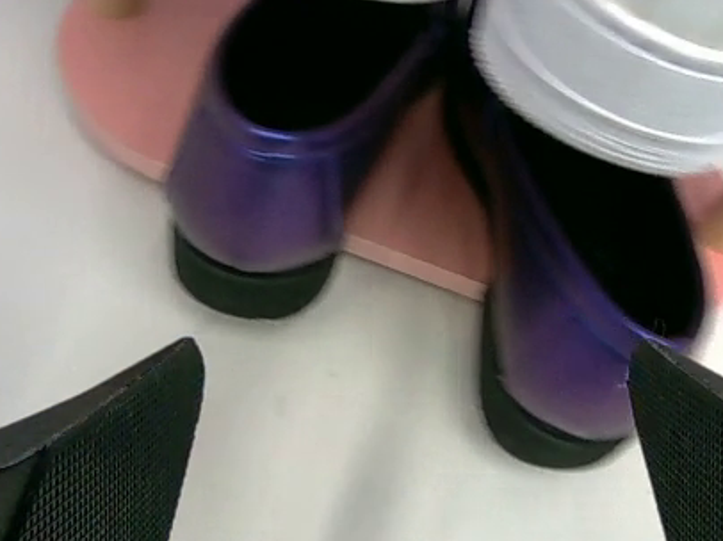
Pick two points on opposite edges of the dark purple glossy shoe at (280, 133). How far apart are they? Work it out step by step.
Physical size: about 6.4 cm
Endpoints: (201, 92), (364, 176)
Apparent size = sqrt((364 - 201)^2 + (176 - 92)^2) = 183 px
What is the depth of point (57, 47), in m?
0.348
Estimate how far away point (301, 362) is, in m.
0.326
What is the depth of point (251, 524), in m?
0.285
